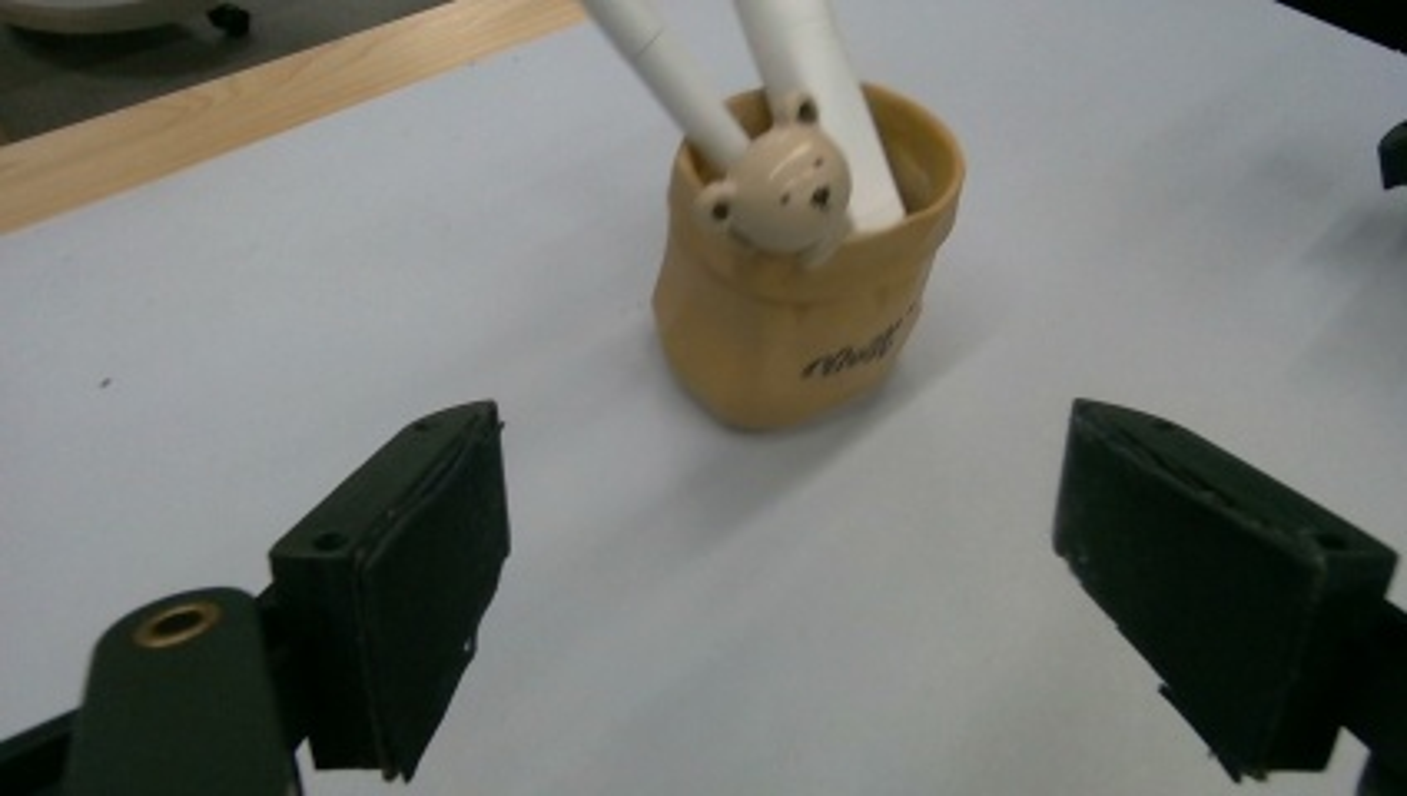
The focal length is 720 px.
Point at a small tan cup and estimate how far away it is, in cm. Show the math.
Location: (784, 333)
Opposite edges: (655, 310), (953, 218)
Apparent size = √((953 − 655)² + (310 − 218)²) = 312 px
Real size ≈ 8.9 cm
Depth = focal length × real size / apparent size = 720 × 8.9 / 312 = 20.5 cm
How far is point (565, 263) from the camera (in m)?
0.27
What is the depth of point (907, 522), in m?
0.21
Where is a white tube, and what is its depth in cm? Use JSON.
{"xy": [814, 51], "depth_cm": 18.5}
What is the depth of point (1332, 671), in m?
0.06
